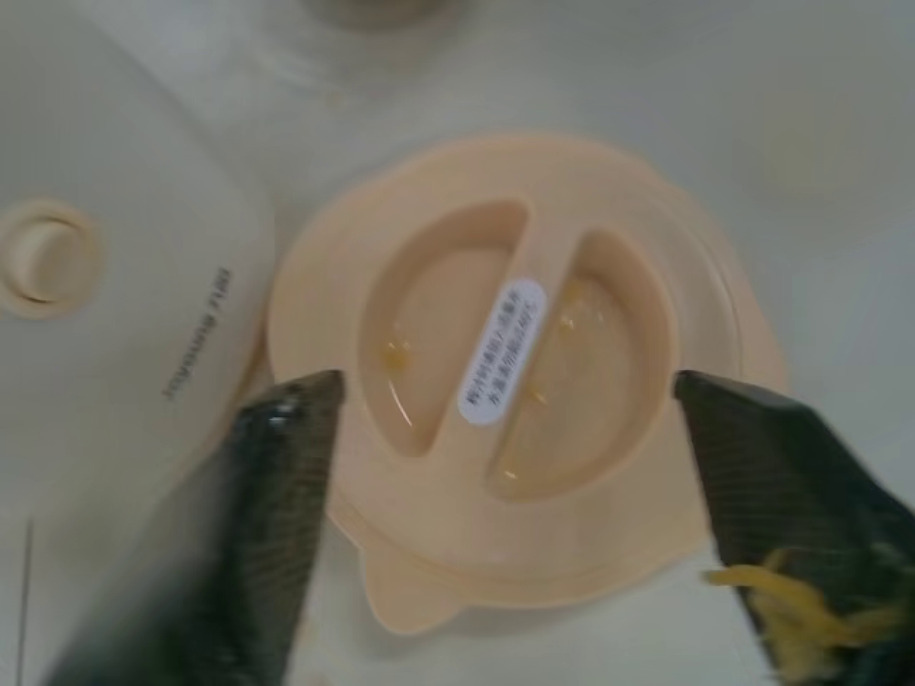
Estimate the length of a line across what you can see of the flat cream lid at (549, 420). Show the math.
Actual size ≈ 12.9 cm
Edges: (442, 149), (615, 588)
Apparent size = √((615 - 442)² + (588 - 149)²) = 472 px
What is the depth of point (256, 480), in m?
0.064
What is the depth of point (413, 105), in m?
0.198
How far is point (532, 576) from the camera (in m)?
0.135
